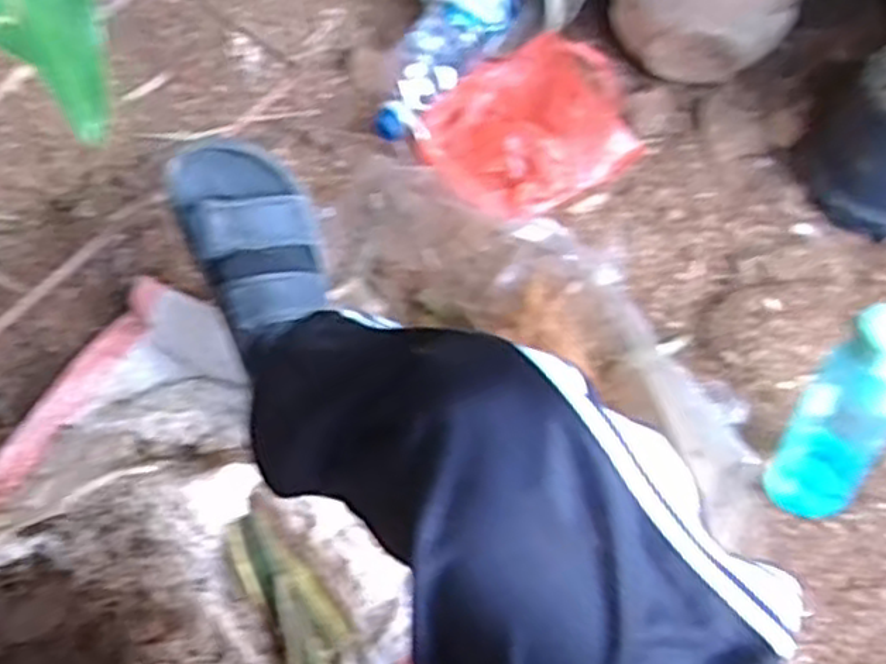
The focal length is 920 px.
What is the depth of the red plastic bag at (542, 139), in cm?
98.0
